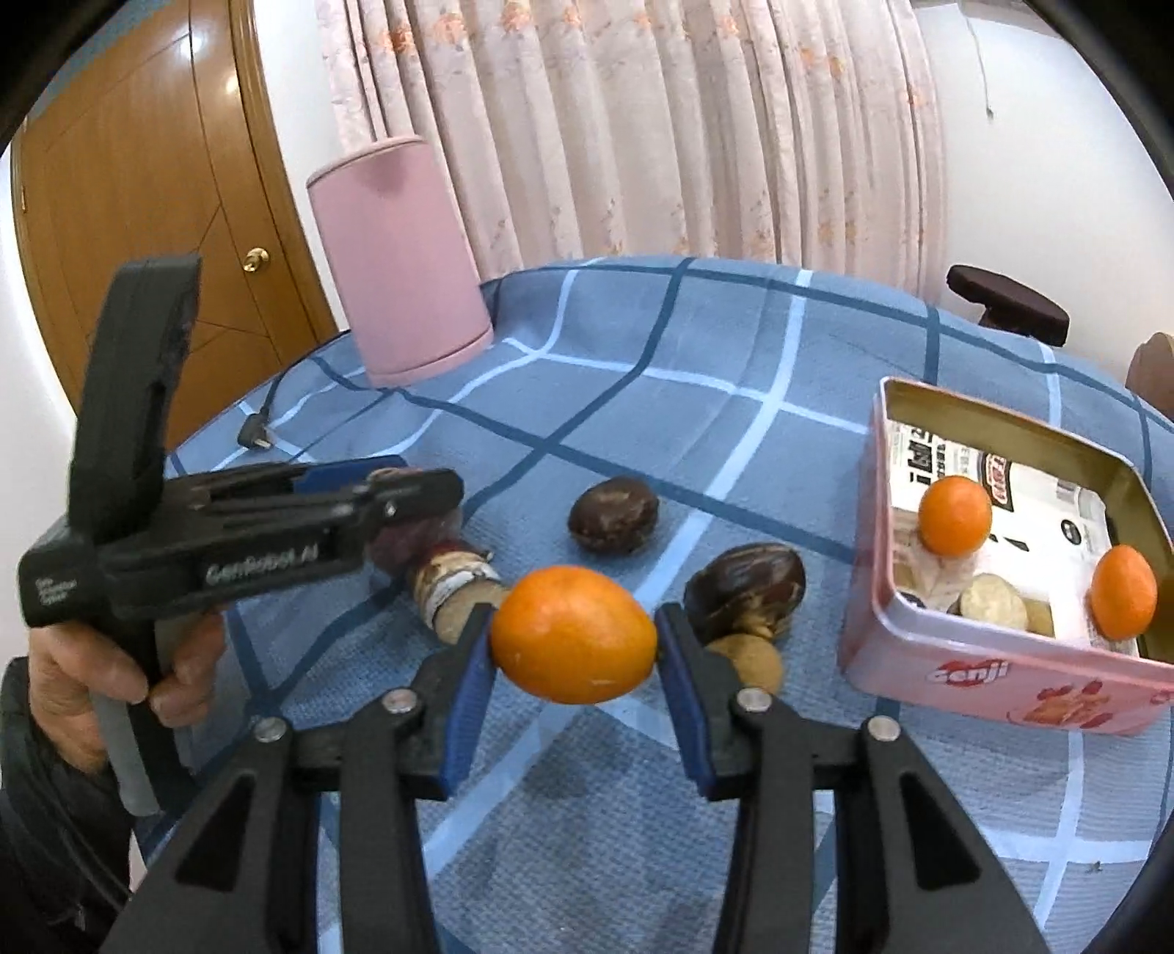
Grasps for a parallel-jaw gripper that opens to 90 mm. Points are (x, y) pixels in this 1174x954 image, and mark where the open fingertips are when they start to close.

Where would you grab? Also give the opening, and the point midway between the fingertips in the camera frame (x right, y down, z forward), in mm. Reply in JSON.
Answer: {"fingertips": [[547, 539], [682, 520]], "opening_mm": 60, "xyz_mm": [18, 12, 196]}

